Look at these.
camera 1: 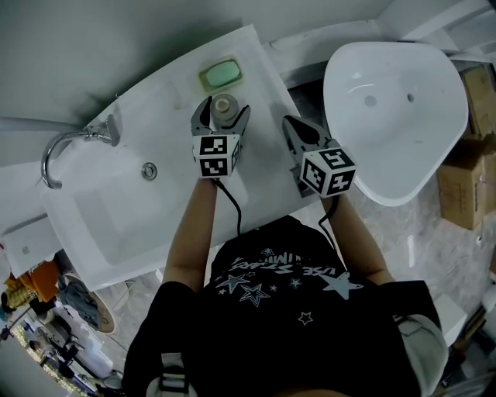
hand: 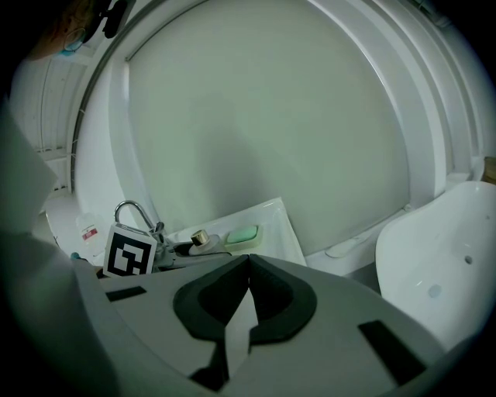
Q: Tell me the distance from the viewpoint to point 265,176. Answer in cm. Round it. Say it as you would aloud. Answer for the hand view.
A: forty-nine centimetres
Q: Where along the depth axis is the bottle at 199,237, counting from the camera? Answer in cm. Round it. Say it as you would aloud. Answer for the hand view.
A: twenty centimetres
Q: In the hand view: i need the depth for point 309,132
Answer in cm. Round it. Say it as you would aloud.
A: forty-one centimetres
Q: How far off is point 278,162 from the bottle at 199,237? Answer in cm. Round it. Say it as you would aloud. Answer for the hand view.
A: forty-one centimetres
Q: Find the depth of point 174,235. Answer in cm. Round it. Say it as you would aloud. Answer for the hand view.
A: forty-five centimetres
